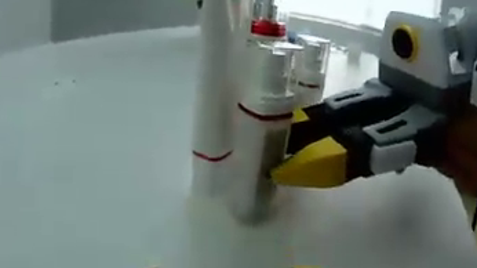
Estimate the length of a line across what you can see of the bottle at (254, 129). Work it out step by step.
Real size: about 3.4 cm
Endpoints: (234, 126), (287, 136)
Apparent size = sqrt((287 - 234)^2 + (136 - 126)^2) = 54 px
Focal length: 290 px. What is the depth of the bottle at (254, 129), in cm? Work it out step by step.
Depth = focal length * real size / apparent size = 290 * 3.4 / 54 = 18.3 cm
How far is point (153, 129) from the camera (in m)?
0.320
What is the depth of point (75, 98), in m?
0.387
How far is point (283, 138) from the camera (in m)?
0.184
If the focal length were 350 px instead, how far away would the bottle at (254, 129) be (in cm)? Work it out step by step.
Depth = focal length * real size / apparent size = 350 * 3.4 / 54 = 22.0 cm
